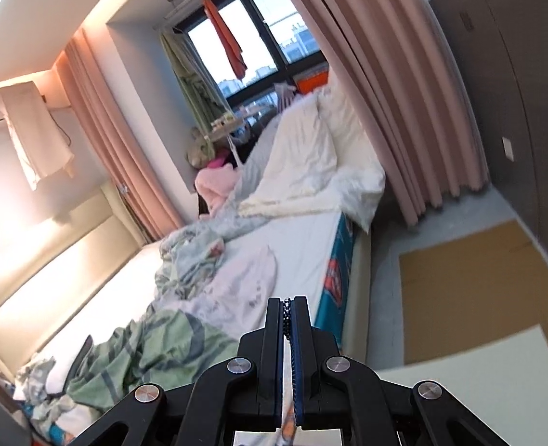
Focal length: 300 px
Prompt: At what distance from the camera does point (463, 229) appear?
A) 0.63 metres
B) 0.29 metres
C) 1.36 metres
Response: C)

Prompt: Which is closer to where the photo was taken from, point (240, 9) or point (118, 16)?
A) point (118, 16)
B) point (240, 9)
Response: A)

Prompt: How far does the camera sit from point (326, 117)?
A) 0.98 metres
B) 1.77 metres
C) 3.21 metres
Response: B)

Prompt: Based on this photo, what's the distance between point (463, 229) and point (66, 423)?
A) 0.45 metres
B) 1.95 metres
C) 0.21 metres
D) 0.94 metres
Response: B)

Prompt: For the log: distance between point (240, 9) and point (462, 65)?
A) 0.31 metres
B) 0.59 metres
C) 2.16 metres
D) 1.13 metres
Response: C)

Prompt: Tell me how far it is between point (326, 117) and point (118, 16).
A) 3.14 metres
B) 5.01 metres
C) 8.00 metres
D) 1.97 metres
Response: D)

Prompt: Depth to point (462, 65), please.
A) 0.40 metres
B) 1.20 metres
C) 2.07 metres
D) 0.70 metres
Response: B)

